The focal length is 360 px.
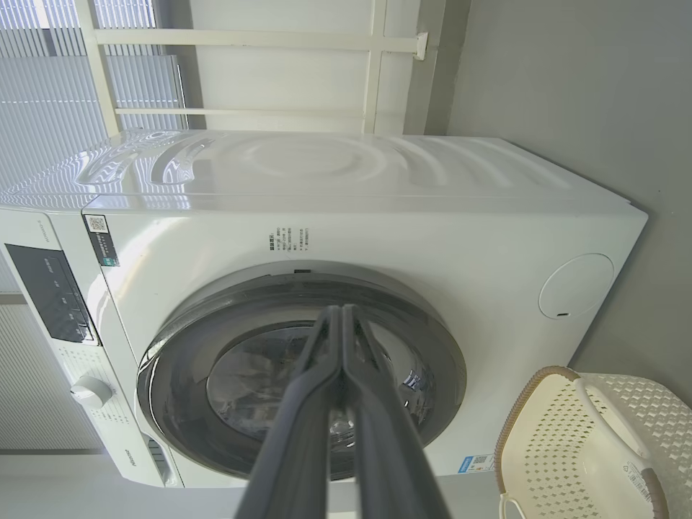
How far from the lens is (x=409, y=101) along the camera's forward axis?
1.069 m

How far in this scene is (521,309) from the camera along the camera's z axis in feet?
1.558

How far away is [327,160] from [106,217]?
30.1 cm

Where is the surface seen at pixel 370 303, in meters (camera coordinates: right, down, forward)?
(0.027, 0.049, 0.386)

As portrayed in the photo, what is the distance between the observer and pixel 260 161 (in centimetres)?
50.3

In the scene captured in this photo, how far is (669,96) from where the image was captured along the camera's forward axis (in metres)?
0.409

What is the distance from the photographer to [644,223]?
0.423m

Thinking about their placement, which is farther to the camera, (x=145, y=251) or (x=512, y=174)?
(x=512, y=174)

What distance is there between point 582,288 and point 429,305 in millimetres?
211

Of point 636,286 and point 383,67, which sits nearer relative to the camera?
point 636,286

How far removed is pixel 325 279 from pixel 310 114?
0.848 meters

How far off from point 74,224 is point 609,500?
77.9 cm

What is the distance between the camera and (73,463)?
1776 mm

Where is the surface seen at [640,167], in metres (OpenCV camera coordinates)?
(0.377, -0.118, 0.452)

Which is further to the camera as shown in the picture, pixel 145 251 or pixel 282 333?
pixel 282 333

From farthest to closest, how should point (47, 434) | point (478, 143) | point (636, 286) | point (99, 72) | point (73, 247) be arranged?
point (47, 434)
point (99, 72)
point (478, 143)
point (636, 286)
point (73, 247)

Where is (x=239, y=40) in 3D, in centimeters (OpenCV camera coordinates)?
(-28.6, -59.1, 92.4)

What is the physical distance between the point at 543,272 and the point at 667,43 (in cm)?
30.5

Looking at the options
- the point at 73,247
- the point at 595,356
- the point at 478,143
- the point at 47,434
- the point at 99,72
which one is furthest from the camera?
the point at 47,434

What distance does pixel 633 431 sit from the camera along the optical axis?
0.334m

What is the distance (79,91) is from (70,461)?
1914 millimetres

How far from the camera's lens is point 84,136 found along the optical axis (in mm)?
1066

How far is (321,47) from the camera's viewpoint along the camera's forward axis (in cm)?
95.6
